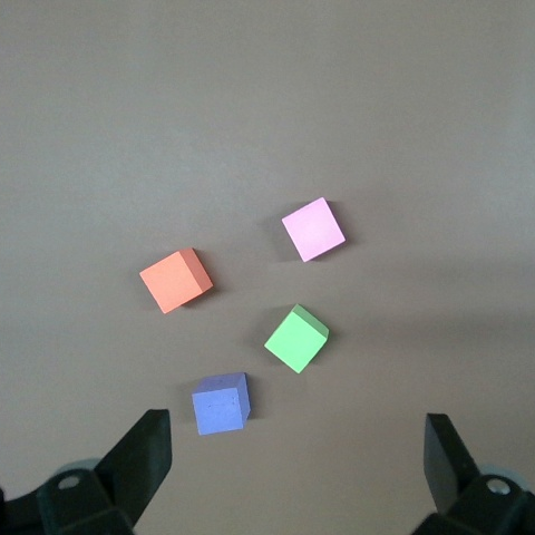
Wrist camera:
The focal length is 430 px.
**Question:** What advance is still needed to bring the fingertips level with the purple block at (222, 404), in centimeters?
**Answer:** 40.2

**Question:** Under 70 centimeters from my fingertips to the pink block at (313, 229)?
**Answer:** yep

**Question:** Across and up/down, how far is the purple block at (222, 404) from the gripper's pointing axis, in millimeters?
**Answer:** left 129, down 150

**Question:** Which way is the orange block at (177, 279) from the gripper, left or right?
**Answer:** left

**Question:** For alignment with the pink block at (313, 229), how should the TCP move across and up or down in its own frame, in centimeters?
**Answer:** left 0.5, up 8.3

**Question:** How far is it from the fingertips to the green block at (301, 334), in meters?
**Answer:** 0.404

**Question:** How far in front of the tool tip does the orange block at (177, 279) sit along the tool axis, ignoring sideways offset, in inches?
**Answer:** 15.6

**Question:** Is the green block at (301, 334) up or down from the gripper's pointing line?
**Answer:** down

